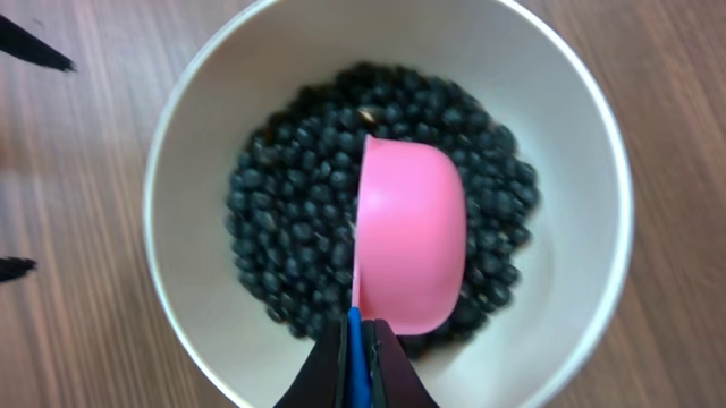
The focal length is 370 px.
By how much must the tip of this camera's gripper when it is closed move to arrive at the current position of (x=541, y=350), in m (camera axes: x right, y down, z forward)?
(0.062, 0.015, 0.028)

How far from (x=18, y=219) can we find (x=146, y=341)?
15.1 centimetres

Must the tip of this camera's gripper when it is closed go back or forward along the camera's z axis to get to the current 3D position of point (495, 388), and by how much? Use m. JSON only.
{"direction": "forward", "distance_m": 0.033}

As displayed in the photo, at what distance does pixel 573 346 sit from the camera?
0.363 feet

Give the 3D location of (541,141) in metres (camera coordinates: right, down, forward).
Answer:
(0.073, -0.025, 0.146)

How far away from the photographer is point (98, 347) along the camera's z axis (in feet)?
0.888

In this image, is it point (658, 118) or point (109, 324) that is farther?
point (109, 324)

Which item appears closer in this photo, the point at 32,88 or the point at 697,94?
the point at 697,94

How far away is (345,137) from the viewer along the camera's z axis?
17.2 cm

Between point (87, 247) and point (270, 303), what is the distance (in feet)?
0.625

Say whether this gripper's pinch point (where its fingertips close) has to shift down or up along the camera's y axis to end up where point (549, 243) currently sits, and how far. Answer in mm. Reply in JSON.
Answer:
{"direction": "up", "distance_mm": 19}

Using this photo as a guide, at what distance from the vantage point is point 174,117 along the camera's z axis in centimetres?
14.4

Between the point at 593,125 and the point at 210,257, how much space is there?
158 mm

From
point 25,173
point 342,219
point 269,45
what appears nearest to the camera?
point 269,45

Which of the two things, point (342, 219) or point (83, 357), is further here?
point (83, 357)

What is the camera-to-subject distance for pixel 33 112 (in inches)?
11.46

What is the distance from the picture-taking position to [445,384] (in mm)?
145

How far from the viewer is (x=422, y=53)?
163 millimetres

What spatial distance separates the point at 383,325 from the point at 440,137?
10.6 centimetres

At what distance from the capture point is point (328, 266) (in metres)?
0.176

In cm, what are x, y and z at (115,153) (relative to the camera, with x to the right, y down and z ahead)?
(-18.2, -3.7, 27.2)

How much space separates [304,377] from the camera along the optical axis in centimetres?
6.4

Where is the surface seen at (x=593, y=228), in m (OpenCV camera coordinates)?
(0.077, 0.008, 0.120)

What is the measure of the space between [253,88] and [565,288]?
146 mm

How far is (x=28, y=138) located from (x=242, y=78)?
255 mm

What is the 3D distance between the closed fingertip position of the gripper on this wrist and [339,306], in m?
0.079

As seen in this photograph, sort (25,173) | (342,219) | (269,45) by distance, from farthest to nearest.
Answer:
(25,173) > (342,219) > (269,45)
